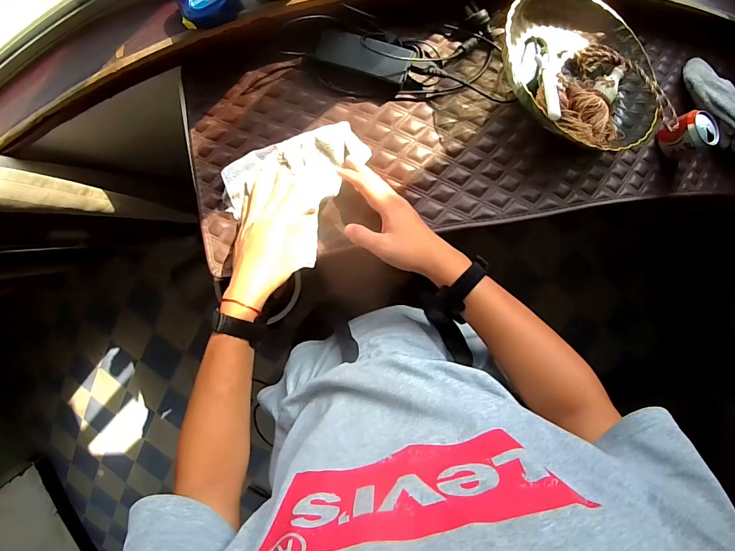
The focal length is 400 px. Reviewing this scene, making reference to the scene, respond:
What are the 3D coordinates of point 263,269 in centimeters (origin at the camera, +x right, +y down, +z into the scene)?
(-12.4, -0.9, 46.9)

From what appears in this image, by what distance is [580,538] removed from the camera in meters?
0.174

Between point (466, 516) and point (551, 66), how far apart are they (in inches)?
21.37

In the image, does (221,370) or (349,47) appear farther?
(349,47)

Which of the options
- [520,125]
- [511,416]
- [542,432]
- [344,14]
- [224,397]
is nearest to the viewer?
[542,432]

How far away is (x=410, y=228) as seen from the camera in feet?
1.488

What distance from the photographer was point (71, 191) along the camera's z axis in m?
0.572

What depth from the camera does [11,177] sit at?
1.359ft

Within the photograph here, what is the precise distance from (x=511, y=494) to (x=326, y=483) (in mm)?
144

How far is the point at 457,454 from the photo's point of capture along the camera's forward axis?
282 millimetres

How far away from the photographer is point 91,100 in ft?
1.575

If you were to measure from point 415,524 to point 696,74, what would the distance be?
31.27 inches

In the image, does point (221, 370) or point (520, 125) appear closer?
point (221, 370)

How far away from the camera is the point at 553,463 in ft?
0.898

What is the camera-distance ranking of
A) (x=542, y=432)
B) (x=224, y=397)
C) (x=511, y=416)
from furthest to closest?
(x=224, y=397) > (x=511, y=416) > (x=542, y=432)

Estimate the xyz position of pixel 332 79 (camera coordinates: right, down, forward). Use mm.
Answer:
(-48, -279, 520)

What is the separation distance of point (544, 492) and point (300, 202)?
16.96 inches

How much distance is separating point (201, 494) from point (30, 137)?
654 mm

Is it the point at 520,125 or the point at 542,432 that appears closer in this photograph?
the point at 542,432

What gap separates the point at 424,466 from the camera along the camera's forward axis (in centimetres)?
27.9

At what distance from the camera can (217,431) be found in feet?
1.289

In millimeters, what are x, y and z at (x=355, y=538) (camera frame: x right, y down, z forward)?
(-7, 168, 219)

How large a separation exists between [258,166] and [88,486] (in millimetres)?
2173
